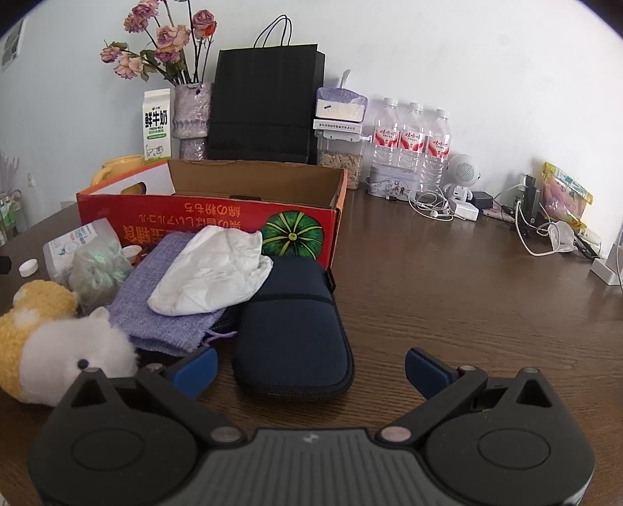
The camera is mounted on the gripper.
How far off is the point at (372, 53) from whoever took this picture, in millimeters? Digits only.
527
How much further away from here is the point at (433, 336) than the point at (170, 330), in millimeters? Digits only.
66
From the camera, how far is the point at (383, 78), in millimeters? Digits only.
557
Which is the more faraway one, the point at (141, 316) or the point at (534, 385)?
point at (141, 316)
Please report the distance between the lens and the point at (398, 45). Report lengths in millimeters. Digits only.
502
